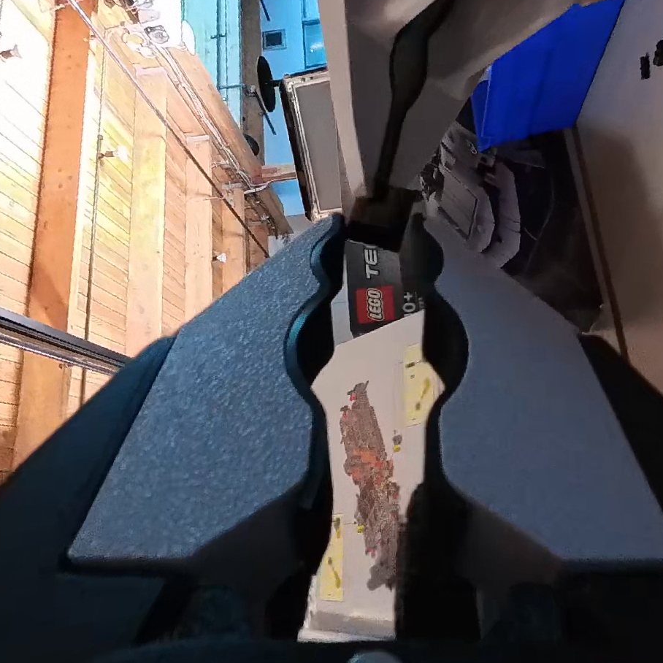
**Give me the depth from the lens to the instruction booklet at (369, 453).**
Its depth is about 50.9 centimetres.

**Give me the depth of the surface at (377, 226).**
Its depth is about 14.5 centimetres.

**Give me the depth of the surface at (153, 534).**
Its depth is about 7.0 centimetres.

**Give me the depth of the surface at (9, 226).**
Its depth is about 389.5 centimetres.

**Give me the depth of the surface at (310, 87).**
Its depth is about 94.4 centimetres.

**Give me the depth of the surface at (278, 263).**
Its depth is about 11.3 centimetres.

